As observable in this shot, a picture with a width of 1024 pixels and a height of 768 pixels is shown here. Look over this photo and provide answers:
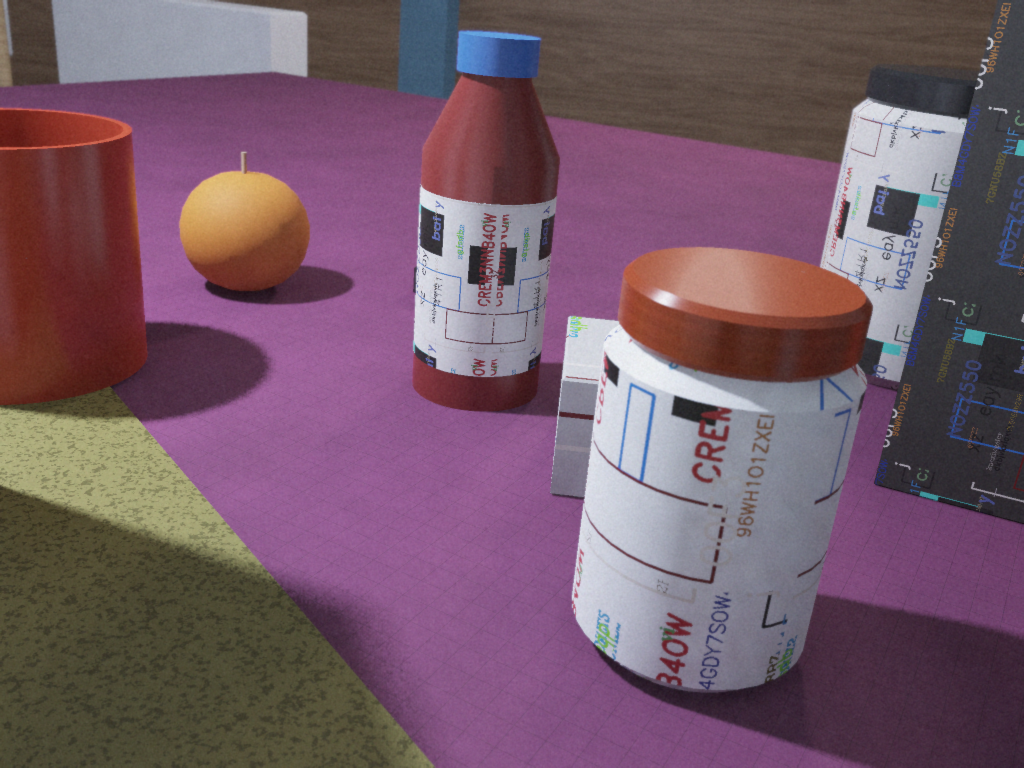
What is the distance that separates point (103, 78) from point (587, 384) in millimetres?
1526

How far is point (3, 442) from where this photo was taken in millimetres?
329

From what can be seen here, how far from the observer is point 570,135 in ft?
3.504

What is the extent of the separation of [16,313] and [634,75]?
2.789 meters

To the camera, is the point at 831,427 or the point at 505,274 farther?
the point at 505,274

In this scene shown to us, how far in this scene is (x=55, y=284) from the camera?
34.7 centimetres

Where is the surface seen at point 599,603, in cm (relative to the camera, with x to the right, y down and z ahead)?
(2.2, 5.5, 24.4)

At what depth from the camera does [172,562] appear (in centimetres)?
27.4

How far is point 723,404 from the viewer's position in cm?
20.8

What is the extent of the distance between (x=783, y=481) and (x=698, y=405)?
0.026 meters

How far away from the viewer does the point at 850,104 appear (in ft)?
9.341

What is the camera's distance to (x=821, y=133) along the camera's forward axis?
2.891 metres

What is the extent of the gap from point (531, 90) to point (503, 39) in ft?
0.074

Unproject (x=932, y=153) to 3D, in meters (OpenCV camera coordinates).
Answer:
(0.173, -0.095, 0.403)

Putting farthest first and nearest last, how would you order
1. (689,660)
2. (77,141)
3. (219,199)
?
(219,199)
(77,141)
(689,660)

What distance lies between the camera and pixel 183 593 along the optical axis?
26.1cm

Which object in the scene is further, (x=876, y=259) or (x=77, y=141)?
(x=876, y=259)

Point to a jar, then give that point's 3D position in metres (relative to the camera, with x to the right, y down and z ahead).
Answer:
(717, 463), at (0.045, 0.017, 0.213)
